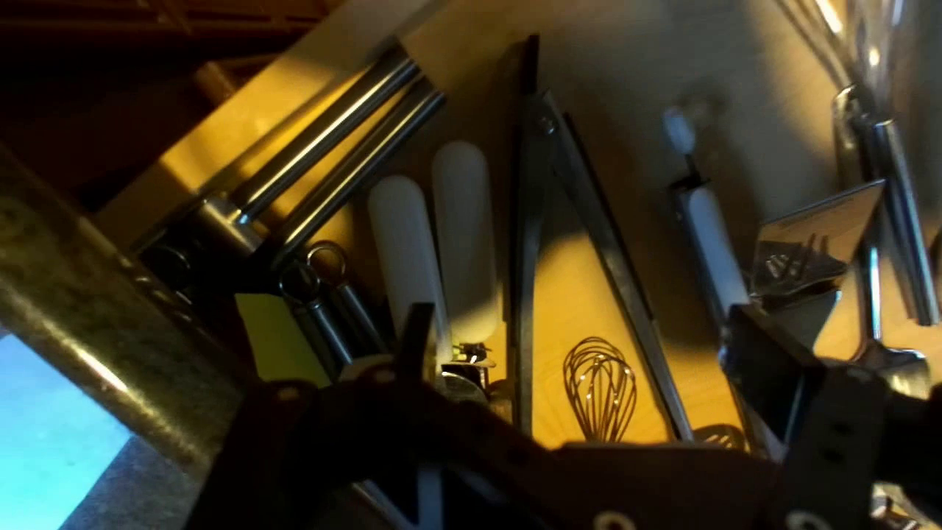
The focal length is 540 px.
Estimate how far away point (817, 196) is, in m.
0.277
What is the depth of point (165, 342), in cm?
15.0
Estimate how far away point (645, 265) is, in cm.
29.6
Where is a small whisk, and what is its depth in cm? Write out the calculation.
Position in the image: (600, 386)
Edge pixels: (566, 393), (636, 385)
Size in pixels = √((636 − 566)² + (393 − 385)²) = 70 px
Physical size ≈ 4.2 cm
Distance = focal length × physical size ÷ size in pixels = 540 × 4.2 ÷ 70 = 32.4 cm
